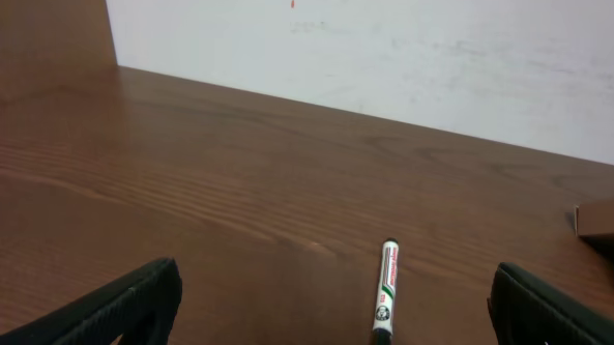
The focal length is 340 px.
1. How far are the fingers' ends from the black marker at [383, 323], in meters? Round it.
Approximately 0.19 meters
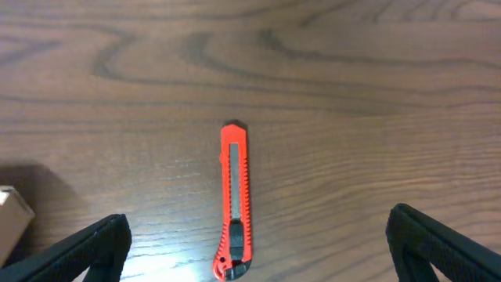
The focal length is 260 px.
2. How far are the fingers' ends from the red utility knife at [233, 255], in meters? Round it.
Approximately 0.16 meters
